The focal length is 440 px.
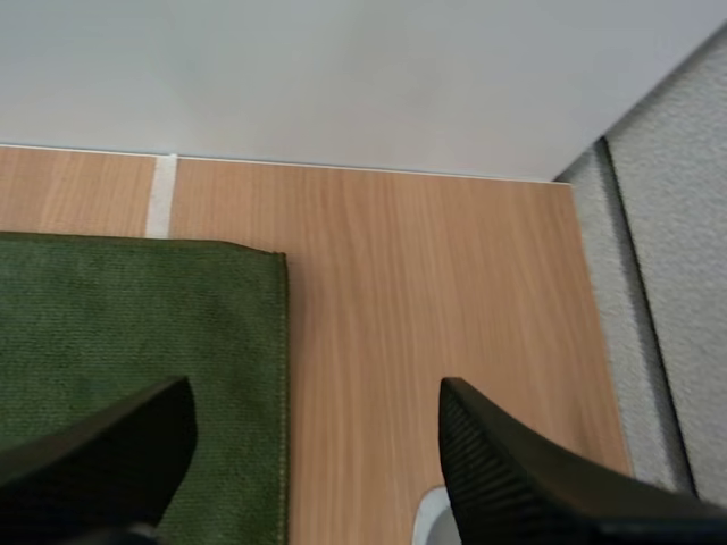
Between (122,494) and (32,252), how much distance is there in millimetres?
207

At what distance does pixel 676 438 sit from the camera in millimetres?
256

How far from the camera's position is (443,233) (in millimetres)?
288

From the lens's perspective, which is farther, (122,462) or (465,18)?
(465,18)

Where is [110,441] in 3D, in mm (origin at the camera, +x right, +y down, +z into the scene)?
(-47, 30, 80)

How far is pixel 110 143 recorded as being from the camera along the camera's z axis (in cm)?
25.3

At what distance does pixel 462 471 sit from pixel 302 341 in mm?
166

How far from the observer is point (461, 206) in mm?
297

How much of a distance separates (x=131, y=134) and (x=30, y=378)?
0.454 ft

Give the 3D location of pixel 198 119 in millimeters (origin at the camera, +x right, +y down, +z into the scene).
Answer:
(-92, -85, 237)

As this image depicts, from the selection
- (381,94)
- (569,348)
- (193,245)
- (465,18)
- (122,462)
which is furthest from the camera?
(569,348)

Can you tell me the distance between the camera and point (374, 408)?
0.245 metres

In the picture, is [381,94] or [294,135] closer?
[381,94]

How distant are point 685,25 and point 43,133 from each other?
0.323m

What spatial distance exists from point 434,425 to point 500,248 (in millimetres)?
123

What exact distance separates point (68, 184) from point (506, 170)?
0.274m

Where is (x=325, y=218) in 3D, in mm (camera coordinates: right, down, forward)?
(-27, -36, 275)

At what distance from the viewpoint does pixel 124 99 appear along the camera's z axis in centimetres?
21.8

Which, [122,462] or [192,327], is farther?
[192,327]

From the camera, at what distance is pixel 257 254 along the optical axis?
0.253 m

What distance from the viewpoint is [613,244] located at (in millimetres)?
288

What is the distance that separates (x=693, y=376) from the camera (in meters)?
0.242

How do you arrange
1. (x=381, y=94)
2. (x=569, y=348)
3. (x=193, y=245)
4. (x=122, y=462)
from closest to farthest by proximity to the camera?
(x=122, y=462)
(x=381, y=94)
(x=193, y=245)
(x=569, y=348)
